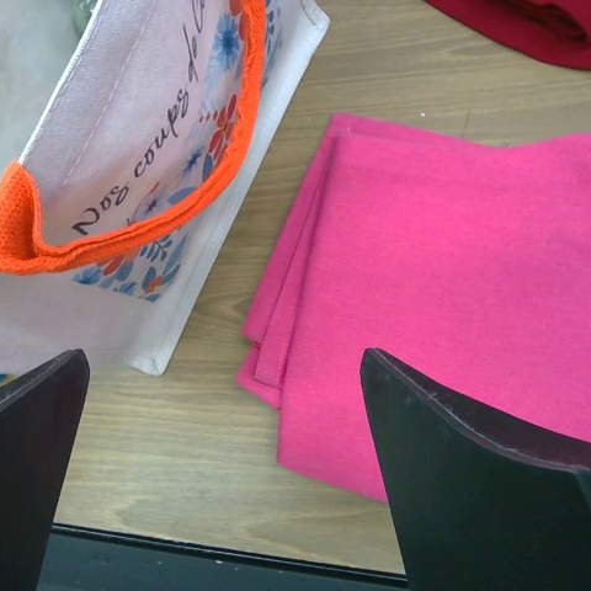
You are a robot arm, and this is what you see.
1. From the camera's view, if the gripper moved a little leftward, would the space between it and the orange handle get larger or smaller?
smaller
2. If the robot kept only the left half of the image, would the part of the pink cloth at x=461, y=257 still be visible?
no
